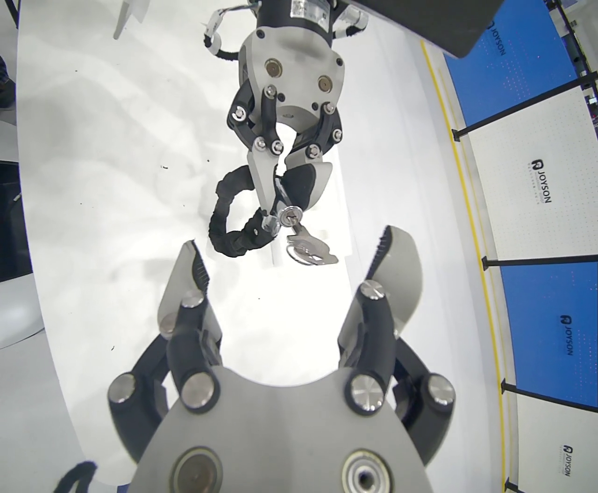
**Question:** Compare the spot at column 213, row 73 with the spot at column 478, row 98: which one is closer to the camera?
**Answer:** The spot at column 213, row 73, I think.

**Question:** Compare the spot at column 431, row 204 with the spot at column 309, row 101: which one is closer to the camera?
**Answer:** The spot at column 309, row 101, I think.

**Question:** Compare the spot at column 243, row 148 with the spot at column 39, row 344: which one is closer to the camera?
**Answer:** The spot at column 243, row 148, I think.

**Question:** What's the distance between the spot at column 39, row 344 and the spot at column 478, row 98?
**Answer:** Roughly 361.6 cm in a straight line.

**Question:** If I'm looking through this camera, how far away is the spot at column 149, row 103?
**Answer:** Roughly 41.5 cm.

